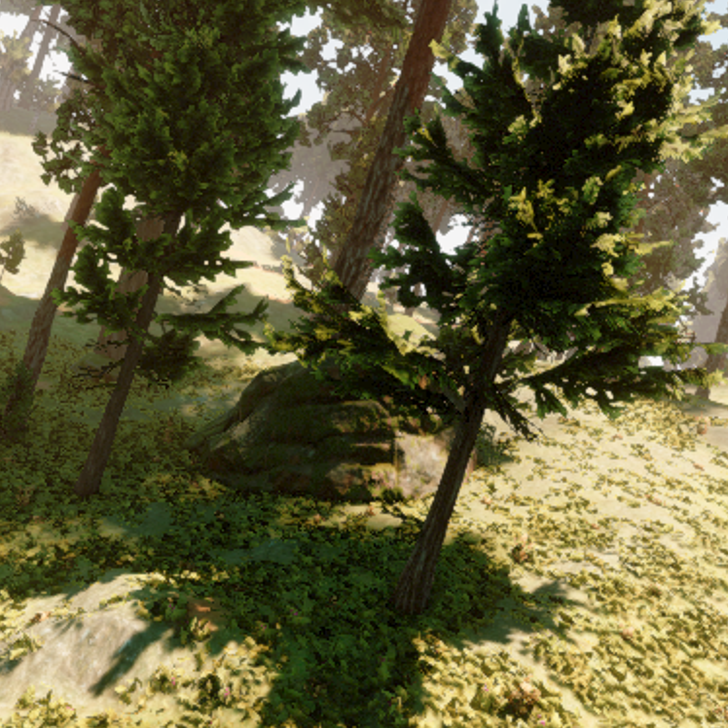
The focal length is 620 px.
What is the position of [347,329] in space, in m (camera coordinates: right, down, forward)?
(-0.35, -0.70, 12.49)

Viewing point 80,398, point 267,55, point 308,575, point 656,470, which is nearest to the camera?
point 308,575

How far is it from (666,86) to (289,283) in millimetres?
7836

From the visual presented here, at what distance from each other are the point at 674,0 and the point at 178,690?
1648 cm

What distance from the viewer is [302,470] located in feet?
71.9

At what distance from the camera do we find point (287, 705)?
37.0ft

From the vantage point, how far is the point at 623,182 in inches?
499

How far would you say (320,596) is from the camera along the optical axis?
14.5 meters

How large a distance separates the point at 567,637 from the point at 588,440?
12.0 m

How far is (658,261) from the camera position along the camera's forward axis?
46.8m

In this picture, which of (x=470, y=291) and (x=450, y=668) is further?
(x=450, y=668)

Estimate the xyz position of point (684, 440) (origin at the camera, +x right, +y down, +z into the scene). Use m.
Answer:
(12.48, 2.96, 25.03)

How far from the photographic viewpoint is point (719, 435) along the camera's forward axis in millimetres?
25986

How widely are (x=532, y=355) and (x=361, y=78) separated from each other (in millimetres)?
34421

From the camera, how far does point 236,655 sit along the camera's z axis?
476 inches

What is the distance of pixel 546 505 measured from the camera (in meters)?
20.3

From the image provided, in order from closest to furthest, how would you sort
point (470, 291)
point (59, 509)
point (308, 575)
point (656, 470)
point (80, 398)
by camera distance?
point (470, 291), point (308, 575), point (59, 509), point (656, 470), point (80, 398)

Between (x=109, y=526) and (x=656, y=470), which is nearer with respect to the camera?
(x=109, y=526)

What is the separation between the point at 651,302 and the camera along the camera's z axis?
9693mm

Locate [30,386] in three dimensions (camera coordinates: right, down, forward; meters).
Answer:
(-12.82, 0.84, 23.45)

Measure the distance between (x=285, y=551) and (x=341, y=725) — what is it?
6148 mm

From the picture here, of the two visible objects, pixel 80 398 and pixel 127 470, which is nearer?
pixel 127 470

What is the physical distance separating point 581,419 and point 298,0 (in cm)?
1990
